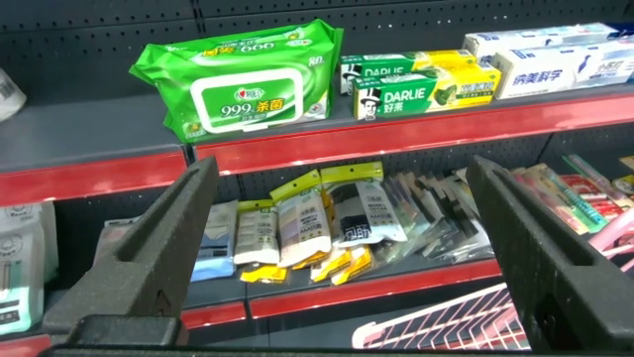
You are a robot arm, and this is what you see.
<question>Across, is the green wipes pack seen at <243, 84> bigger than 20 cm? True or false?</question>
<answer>false</answer>
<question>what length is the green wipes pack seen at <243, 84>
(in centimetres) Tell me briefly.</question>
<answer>Probably 18.9 cm.</answer>
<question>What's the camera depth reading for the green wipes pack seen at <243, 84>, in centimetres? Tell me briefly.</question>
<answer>34.9 cm from the camera.</answer>
